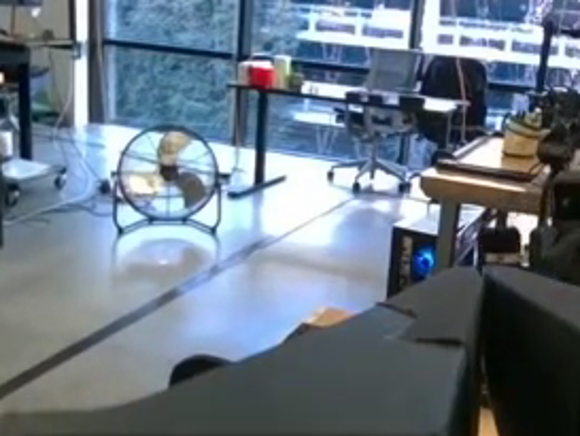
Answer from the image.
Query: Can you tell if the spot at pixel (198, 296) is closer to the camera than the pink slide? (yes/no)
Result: The camera can't see the pink slide from here.
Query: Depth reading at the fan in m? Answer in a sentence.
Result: I'd estimate 4.34 metres.
